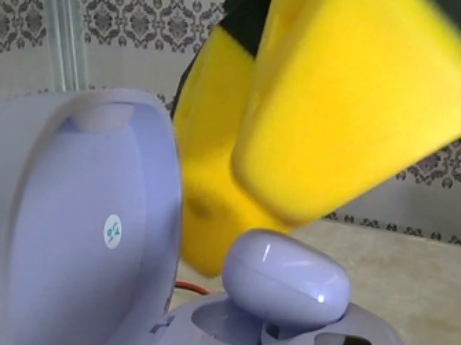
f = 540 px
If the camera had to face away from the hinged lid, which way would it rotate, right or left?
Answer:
right
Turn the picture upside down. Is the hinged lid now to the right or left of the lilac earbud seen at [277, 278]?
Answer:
right
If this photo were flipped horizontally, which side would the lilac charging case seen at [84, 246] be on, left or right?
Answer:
right
